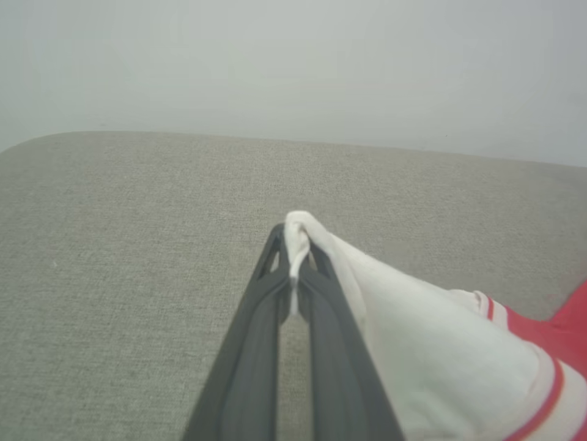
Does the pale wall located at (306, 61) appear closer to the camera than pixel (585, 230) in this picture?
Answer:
no
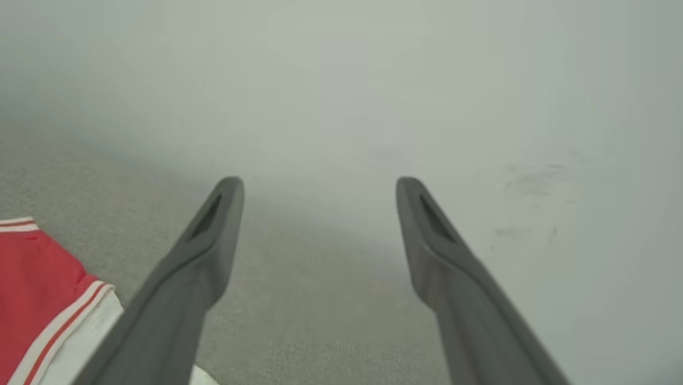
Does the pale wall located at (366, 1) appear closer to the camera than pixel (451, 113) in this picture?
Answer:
yes
